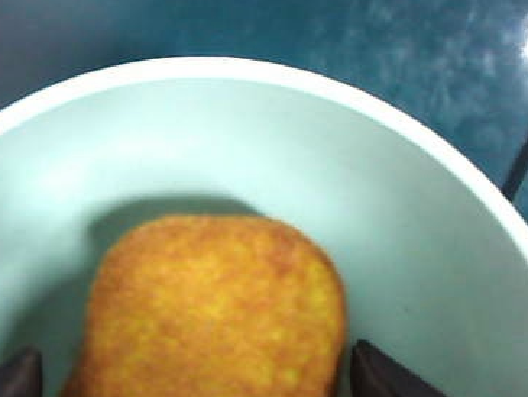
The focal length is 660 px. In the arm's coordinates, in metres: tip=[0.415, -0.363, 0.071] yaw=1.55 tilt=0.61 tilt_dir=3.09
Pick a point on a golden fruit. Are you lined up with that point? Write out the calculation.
Golden fruit: at (196, 394)
Where the gripper would land, going straight down: (204, 363)
Error right in the picture ≈ -0.002 m
Error up in the picture ≈ -0.005 m
Picture right, in the arm's axes = (cos(yaw), sin(yaw)) = (cos(1.55), sin(1.55)) = (0.021, 1.000)
Picture up, in the arm's axes = (-sin(yaw), cos(yaw)) = (-1.000, 0.021)
Move = error right × picture right + error up × picture up = -0.002 × (0.021, 1.000) + (-0.005) × (-1.000, 0.021) = (0.005, -0.002) m
Target = tip + move = (0.415, -0.363) + (0.005, -0.002) = (0.420, -0.365) m
Distance to move = √(0.005² + (-0.002)²) = 0.005 m
Lined up (within 0.02 m)? 0.005 < 0.02, so yes
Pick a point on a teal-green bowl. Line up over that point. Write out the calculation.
Teal-green bowl: at (449, 233)
Where the gripper would land, going straight down: (204, 363)
Error right in the picture ≈ 0.045 m
Error up in the picture ≈ 0.023 m
Picture right, in the arm's axes = (cos(yaw), sin(yaw)) = (cos(1.55), sin(1.55)) = (0.021, 1.000)
Picture up, in the arm's axes = (-sin(yaw), cos(yaw)) = (-1.000, 0.021)
Move = error right × picture right + error up × picture up = 0.045 × (0.021, 1.000) + 0.023 × (-1.000, 0.021) = (-0.022, 0.045) m
Target = tip + move = (0.415, -0.363) + (-0.022, 0.045) = (0.393, -0.318) m
Distance to move = √((-0.022)² + 0.045²) = 0.050 m
Lined up before moving (within 0.02 m)? 0.050 ≥ 0.02, so no
